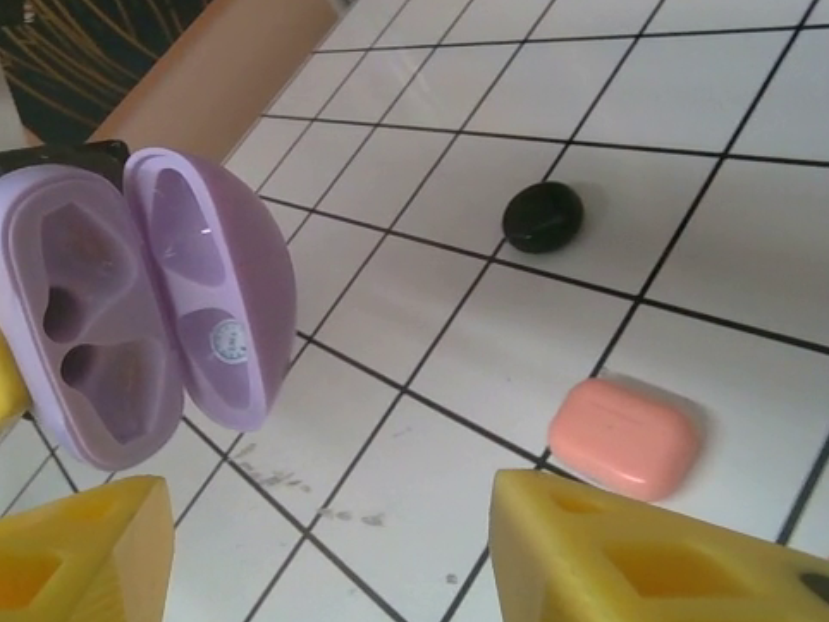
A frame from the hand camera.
> To move the lilac case @ 150,292 toward the frame edge it is already nearest, should the wrist yaw right or left?
right
> If the image were rotated 180 degrees, which side would the lilac case @ 150,292 be on, right or left?
right
